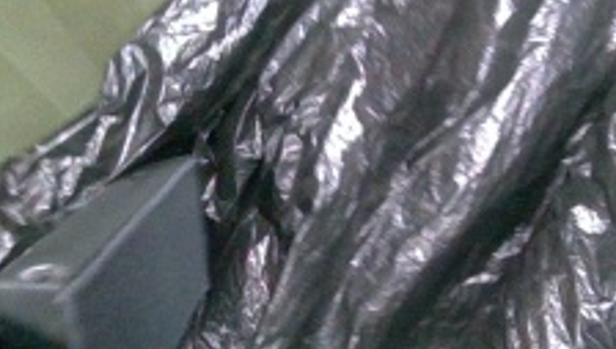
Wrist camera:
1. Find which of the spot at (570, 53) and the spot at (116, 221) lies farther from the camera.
the spot at (570, 53)
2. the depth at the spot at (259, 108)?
~0.108m
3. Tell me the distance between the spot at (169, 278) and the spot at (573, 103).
~0.071m
